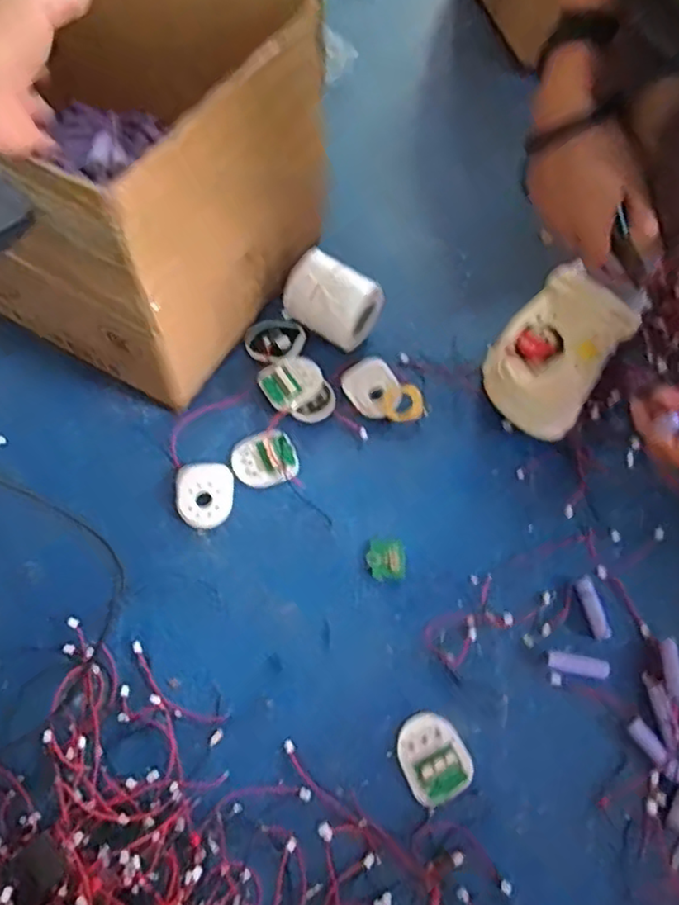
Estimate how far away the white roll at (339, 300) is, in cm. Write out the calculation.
Endpoints: (289, 274), (374, 327)
True span ≈ 9.9 cm
Apparent span = √((374 - 289)² + (327 - 274)²) = 100 px
Focal length ≈ 640 px
Depth = focal length × true span / apparent span = 640 × 9.9 / 100 = 63.4 cm
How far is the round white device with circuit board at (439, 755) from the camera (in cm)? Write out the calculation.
Endpoints: (412, 715), (453, 799)
True span ≈ 7.2 cm
Apparent span = √((453 - 412)² + (799 - 715)²) = 93 px
Depth = focal length × true span / apparent span = 640 × 7.2 / 93 = 49.5 cm
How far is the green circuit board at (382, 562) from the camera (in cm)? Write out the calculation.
Endpoints: (385, 539), (385, 581)
True span ≈ 3.7 cm
Apparent span = 581 - 539 = 42 px
Depth = focal length × true span / apparent span = 640 × 3.7 / 42 = 56.4 cm
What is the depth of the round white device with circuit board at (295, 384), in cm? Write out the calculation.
Endpoints: (266, 398), (317, 365)
True span ≈ 5.9 cm
Apparent span = √((317 - 266)² + (398 - 365)²) = 61 px
Depth = focal length × true span / apparent span = 640 × 5.9 / 61 = 61.9 cm
